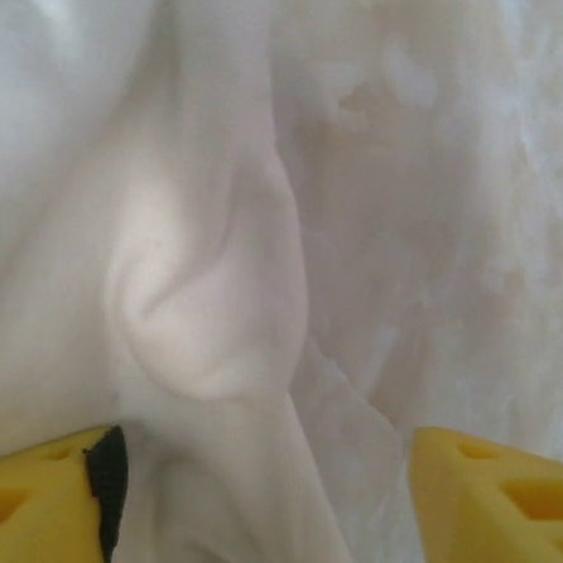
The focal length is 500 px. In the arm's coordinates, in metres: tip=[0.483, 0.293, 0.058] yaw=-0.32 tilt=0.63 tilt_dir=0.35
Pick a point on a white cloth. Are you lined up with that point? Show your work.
White cloth: at (82, 259)
Going straight down, the gripper lands at: (199, 400)
Gap right in the image ≈ -0.025 m
Gap up in the image ≈ 0.035 m
Image right, in the arm's axes = (cos(yaw), sin(yaw)) = (cos(-0.32), sin(-0.32)) = (0.949, -0.315)
Image up, in the arm's axes = (-sin(yaw), cos(yaw)) = (0.315, 0.949)
Move = gap right × image right + gap up × image up = -0.025 × (0.949, -0.315) + 0.035 × (0.315, 0.949) = (-0.013, 0.041) m
Goal = tip + move = (0.483, 0.293) + (-0.013, 0.041) = (0.470, 0.334) m
Distance to move = √((-0.013)² + 0.041²) = 0.043 m
Lined up (within 0.02 m)? 0.043 ≥ 0.02, so no
